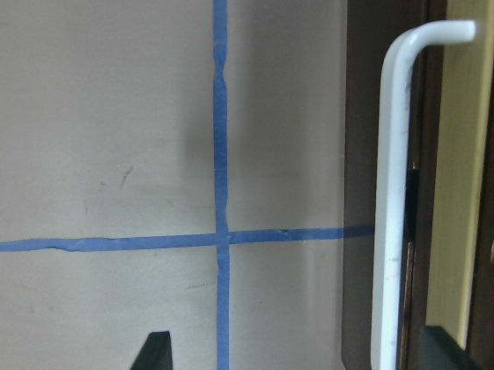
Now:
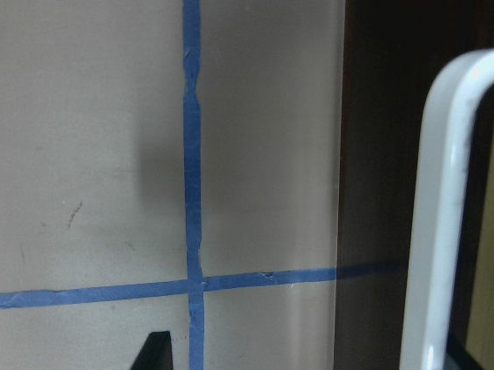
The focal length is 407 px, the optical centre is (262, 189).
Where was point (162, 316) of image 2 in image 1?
[195, 264]
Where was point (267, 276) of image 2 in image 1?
[283, 232]
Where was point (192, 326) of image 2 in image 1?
[220, 274]
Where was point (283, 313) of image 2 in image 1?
[297, 266]
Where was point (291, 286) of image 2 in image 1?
[304, 242]
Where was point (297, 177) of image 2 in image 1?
[308, 148]
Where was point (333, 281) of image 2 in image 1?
[340, 239]
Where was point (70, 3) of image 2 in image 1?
[126, 6]
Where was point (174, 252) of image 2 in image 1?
[205, 209]
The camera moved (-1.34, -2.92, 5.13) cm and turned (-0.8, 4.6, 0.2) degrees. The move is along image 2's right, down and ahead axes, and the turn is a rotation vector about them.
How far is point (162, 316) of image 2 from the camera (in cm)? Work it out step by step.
Match in image 1: (195, 264)
Lens distortion: small
Without the rotation = (195, 264) rotated by (0.8, -4.6, -0.2) degrees = (161, 260)
Shift in y = 260 - 316 = -56 px
Pixels from centre = 260 - 189 = 71 px
Depth = (focal length × move down - pixels from centre × move ahead) / shift = (407 × (-2.92) - 71 × 5.13) / (-56) = (-1188.44 - 364.23) / (-56) = -1552.67 / (-56) = 27.7 cm
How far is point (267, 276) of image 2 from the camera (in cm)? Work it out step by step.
Match in image 1: (283, 232)
Lens distortion: small
Without the rotation = (283, 232) rotated by (0.8, -4.6, -0.2) degrees = (250, 226)
Shift in y = 226 - 276 = -50 px
Pixels from centre = 226 - 189 = 37 px
Depth = (focal length × move down - pixels from centre × move ahead) / shift = (407 × (-2.92) - 37 × 5.13) / (-50) = (-1188.44 - 189.81) / (-50) = -1378.25 / (-50) = 27.6 cm
